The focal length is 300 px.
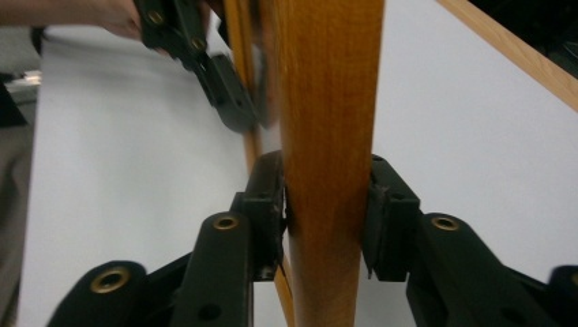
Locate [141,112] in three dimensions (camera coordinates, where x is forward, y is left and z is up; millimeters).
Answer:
(273, 136, 47)

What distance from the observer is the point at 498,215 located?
231mm

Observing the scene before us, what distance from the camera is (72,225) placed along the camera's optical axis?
207 mm

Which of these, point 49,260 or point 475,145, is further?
point 475,145

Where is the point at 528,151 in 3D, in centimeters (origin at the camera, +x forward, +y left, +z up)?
(27.1, -22.1, 1.0)

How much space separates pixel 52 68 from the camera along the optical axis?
30.0 cm

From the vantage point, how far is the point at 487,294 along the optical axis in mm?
48

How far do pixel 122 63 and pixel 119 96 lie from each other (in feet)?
0.17

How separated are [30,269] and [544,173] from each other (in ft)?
1.31

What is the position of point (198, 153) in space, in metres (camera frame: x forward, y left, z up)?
(0.250, 0.076, 0.008)

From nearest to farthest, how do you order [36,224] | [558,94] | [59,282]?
[59,282] < [36,224] < [558,94]

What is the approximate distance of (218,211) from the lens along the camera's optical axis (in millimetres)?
221

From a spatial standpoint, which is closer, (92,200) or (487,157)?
(92,200)

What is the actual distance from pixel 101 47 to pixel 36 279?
251 millimetres

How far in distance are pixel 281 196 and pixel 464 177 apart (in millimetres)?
225

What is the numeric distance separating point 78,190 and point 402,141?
10.67 inches

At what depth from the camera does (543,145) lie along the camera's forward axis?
277mm

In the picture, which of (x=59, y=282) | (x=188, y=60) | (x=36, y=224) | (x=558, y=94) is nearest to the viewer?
(x=188, y=60)

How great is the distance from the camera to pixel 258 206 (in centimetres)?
7.2

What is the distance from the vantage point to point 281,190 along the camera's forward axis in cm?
8.5

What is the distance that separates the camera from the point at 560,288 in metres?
0.05

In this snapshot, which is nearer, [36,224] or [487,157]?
[36,224]

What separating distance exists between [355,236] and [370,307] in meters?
0.13
